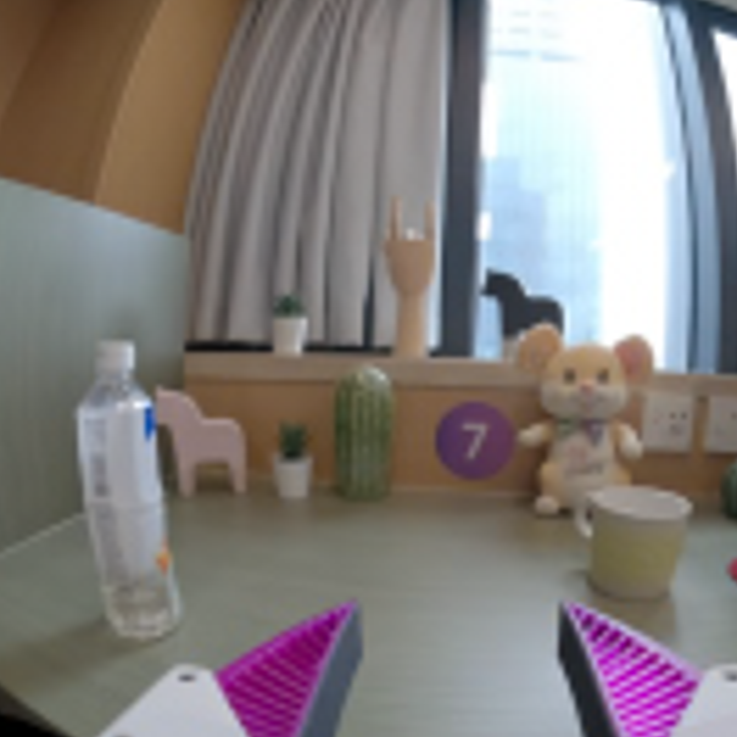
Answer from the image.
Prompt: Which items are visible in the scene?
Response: The scene contains a plastic bottle, two horse-shaped figures, two small potted plants, a cactus-shaped ornament, a hand sculpture, a round numbered sign, a plush mouse and a mug.

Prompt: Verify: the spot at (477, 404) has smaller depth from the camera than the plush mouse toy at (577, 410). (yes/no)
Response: no

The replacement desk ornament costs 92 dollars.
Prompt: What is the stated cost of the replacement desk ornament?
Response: 92 dollars

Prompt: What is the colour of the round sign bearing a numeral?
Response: Purple

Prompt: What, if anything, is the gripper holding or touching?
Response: Nothing

